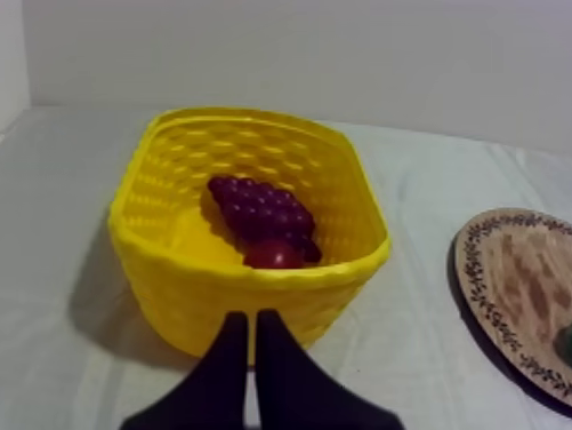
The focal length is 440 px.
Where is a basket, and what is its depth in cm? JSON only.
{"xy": [201, 303], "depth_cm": 26.0}
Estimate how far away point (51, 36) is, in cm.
63.7
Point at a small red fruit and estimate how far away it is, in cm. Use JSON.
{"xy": [274, 255], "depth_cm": 35.6}
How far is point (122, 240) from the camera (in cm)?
26.0
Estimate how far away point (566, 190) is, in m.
0.618
